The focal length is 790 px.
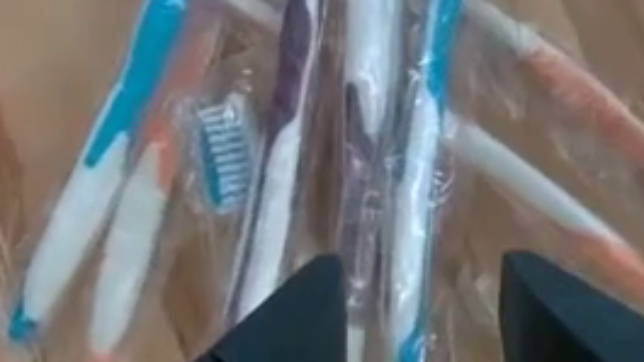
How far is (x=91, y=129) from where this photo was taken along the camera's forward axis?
0.227m

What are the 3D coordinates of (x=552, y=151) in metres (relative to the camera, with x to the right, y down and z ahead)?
(0.056, -0.007, 0.187)

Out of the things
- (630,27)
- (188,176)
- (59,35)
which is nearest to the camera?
(630,27)

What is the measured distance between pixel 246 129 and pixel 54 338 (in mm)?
84

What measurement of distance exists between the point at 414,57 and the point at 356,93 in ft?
0.053

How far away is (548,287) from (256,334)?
0.114ft

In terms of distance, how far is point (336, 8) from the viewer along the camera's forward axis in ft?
0.609

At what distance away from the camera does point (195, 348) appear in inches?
8.65

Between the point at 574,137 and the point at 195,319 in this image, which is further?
the point at 195,319

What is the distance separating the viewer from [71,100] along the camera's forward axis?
9.01 inches

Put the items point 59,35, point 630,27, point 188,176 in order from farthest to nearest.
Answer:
point 59,35 > point 188,176 > point 630,27

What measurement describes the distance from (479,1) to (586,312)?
0.408ft

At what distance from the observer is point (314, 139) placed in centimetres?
19.6

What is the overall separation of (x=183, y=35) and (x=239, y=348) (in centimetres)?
14.1

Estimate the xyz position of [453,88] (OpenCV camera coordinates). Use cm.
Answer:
(3.2, -2.2, 18.8)

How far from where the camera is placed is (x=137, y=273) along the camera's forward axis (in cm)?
21.6

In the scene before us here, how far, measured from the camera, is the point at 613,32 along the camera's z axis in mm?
186

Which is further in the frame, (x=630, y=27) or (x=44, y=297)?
(x=44, y=297)

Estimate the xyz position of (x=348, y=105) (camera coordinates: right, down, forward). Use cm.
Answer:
(0.7, -1.8, 18.7)

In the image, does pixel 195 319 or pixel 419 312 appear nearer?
pixel 419 312

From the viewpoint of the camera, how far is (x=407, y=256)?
7.29 inches

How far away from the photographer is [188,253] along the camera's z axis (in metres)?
0.216

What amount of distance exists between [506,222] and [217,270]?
7.7 centimetres
